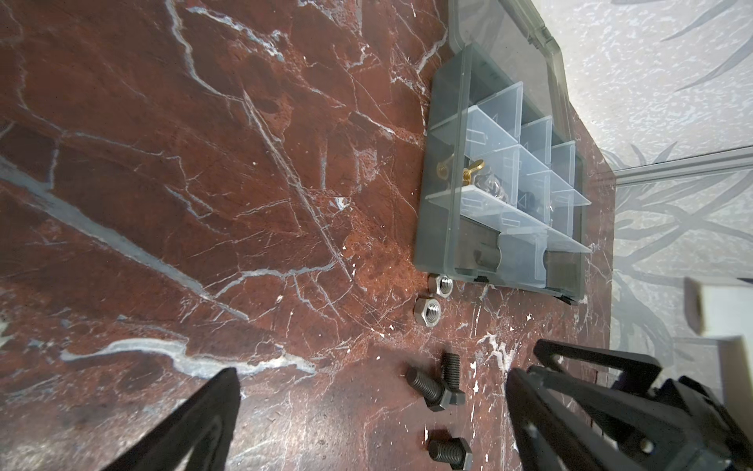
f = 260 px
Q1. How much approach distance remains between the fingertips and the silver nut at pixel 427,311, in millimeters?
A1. Close to 134 mm.

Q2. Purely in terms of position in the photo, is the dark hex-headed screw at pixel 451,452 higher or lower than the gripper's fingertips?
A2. In the photo, the dark hex-headed screw at pixel 451,452 appears lower than the gripper's fingertips.

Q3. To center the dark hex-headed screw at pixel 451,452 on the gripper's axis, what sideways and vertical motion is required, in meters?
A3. Go 0.072 m right and 0.193 m down.

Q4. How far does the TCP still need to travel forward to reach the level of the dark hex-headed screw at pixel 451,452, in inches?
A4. I'd say 2.9 in.

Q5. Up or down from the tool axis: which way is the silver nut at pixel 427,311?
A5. Move the gripper down.

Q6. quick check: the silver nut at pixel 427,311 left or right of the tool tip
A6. The answer is right.

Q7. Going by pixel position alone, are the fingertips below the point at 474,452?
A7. No.

